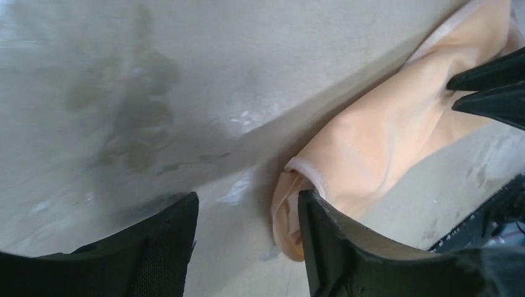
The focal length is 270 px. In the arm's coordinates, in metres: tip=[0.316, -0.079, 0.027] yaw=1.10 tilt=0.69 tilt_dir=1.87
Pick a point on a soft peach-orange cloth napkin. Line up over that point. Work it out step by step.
Soft peach-orange cloth napkin: pixel (400, 123)
Going straight down, the gripper lands at: (236, 180)
Gap right in the picture ≈ 0.120 m
Gap up in the picture ≈ 0.026 m
Picture right, in the arm's axes = (cos(yaw), sin(yaw)) = (cos(1.10), sin(1.10)) = (0.454, 0.891)
Picture up, in the arm's axes = (-sin(yaw), cos(yaw)) = (-0.891, 0.454)
Move = gap right * picture right + gap up * picture up = 0.120 * (0.454, 0.891) + 0.026 * (-0.891, 0.454) = (0.031, 0.119) m
New position = tip + move = (0.316, -0.079) + (0.031, 0.119) = (0.347, 0.040) m
Distance to move = sqrt(0.031^2 + 0.119^2) = 0.123 m
Already lined up (within 0.02 m)? 0.123 >= 0.02, so no
